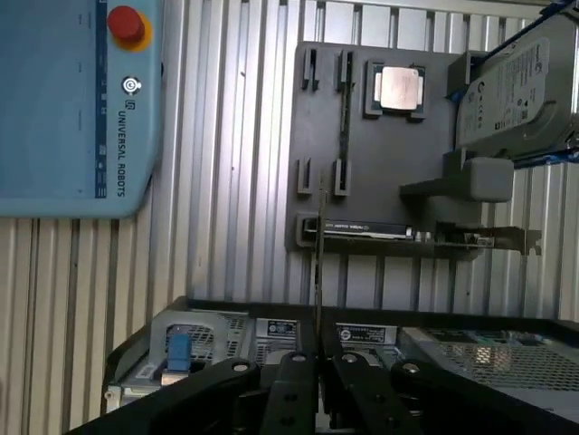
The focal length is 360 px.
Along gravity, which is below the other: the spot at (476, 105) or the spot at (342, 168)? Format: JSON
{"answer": "spot at (342, 168)"}

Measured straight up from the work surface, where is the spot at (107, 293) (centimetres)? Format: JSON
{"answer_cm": 0.0}

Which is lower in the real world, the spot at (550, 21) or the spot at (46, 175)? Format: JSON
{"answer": "spot at (46, 175)"}

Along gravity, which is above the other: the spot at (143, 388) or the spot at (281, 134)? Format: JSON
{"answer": "spot at (143, 388)"}

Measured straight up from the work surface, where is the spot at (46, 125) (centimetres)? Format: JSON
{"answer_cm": 3.1}

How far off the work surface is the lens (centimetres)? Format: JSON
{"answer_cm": 37.3}

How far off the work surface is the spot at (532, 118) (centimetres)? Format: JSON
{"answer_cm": 11.8}

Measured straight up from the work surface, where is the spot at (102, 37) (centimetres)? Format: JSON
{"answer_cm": 3.5}

